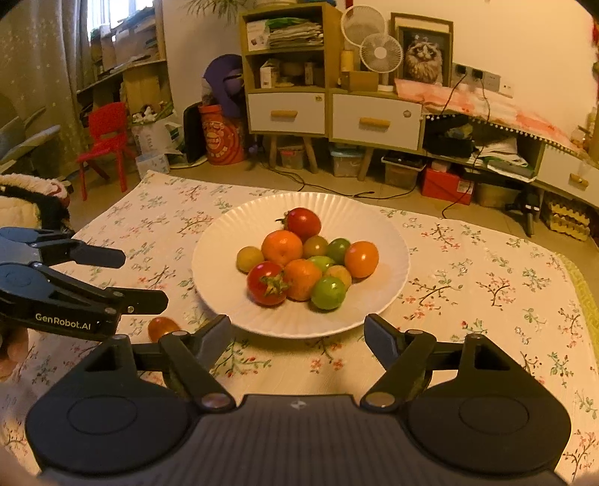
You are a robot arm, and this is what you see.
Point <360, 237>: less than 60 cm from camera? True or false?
true

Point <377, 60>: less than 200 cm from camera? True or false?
true

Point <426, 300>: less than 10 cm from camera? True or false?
false

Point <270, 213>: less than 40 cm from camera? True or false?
true

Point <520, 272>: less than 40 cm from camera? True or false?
true

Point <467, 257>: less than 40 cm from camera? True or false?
true

